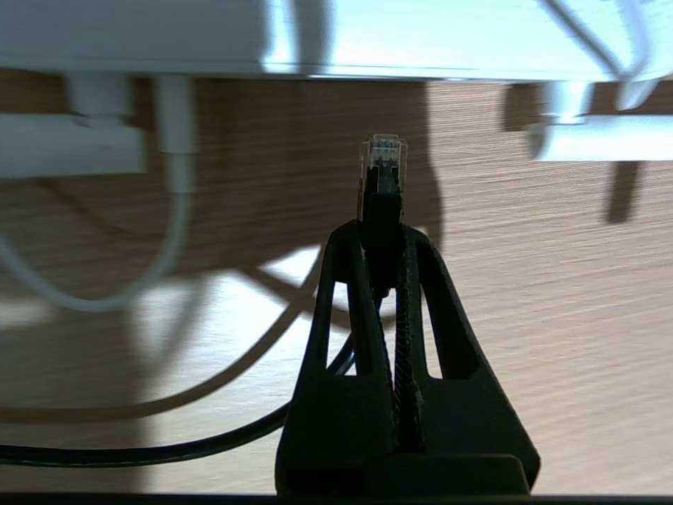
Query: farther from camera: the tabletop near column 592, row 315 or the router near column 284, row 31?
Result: The tabletop
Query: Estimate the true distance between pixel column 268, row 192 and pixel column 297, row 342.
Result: 0.055 m
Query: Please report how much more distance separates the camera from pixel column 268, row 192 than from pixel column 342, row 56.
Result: 0.040 m
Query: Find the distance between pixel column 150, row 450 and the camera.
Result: 0.162 m
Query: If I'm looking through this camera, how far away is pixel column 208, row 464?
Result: 0.171 m
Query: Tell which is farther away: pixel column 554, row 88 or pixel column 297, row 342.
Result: Pixel column 297, row 342
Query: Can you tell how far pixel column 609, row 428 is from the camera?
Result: 0.216 m
